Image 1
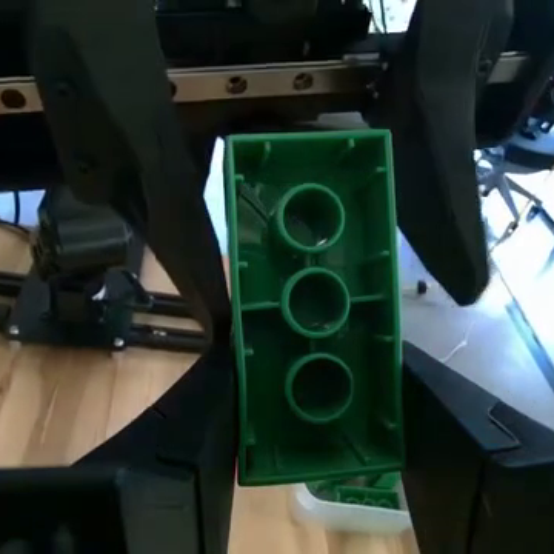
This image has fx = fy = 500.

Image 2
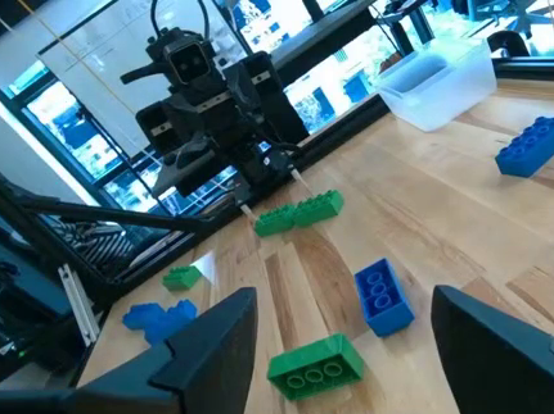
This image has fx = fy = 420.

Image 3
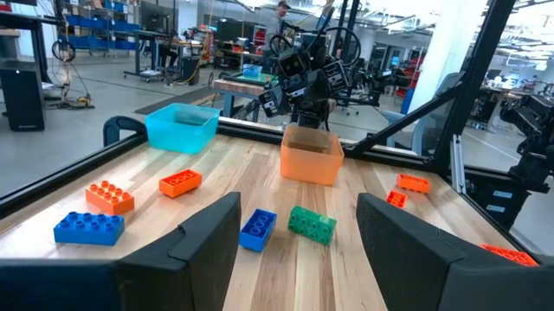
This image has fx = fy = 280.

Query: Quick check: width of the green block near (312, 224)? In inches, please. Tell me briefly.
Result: Just about 1.4 inches.
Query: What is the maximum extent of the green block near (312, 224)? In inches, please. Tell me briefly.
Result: Approximately 2.5 inches.
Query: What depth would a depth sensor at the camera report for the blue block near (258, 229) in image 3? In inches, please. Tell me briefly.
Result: It's 14.3 inches away.
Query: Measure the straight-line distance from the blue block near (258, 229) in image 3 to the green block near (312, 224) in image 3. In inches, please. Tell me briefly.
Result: Straight line: 3.1 inches.
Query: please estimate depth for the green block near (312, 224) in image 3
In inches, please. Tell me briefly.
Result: That's 15.3 inches.
